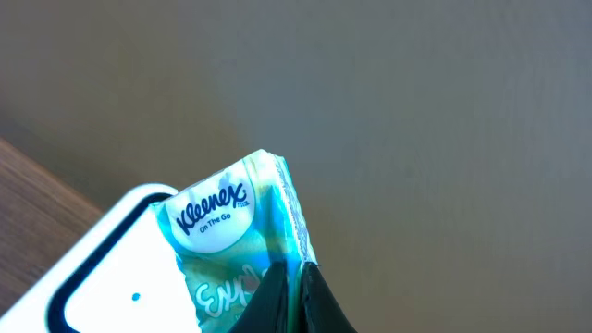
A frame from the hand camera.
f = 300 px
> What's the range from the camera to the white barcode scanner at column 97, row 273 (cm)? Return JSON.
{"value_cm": 13.9}
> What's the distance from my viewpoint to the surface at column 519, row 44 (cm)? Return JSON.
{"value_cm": 18.7}
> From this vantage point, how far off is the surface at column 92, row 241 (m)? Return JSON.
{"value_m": 0.144}
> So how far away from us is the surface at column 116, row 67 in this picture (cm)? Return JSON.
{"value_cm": 20.8}
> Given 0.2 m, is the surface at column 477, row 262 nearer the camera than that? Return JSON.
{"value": false}
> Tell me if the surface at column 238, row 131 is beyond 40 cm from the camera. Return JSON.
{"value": false}
